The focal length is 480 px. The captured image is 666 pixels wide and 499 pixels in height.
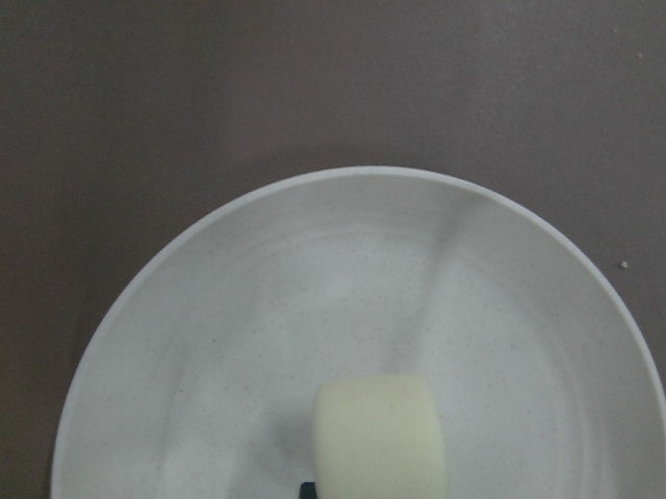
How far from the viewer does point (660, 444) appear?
171mm

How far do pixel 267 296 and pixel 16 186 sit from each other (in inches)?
4.02

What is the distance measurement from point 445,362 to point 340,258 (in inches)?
2.27

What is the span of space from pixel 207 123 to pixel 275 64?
36mm

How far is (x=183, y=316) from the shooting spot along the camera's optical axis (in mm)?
173

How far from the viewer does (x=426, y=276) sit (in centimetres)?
18.8

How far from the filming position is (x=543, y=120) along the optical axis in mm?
201

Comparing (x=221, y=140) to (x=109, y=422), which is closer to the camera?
(x=109, y=422)

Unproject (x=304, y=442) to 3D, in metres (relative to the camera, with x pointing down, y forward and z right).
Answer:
(0.071, 0.181, -0.011)

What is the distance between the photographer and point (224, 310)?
180mm

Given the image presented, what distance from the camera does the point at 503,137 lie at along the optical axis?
19.8cm

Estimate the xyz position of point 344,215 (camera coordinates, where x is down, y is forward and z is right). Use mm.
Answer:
(-14, 179, 4)

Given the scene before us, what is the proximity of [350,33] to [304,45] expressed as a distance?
0.019 meters

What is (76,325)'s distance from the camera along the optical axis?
0.177 metres

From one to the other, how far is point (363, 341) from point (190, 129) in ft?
0.346

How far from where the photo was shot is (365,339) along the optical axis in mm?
186

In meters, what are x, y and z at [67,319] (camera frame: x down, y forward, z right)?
(0.025, 0.177, -0.098)

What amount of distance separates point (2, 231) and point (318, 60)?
13.6 centimetres

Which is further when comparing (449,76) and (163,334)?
(449,76)

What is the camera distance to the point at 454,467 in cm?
18.5
